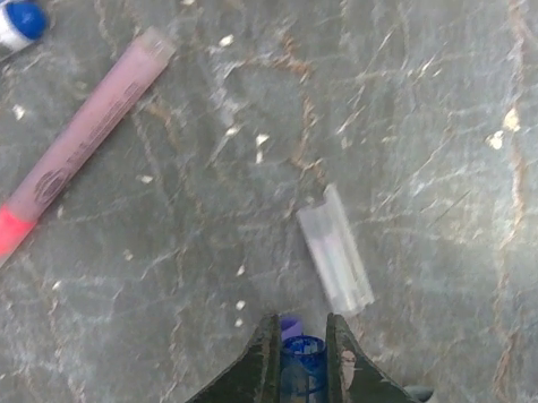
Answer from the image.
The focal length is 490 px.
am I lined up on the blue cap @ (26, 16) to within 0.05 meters no
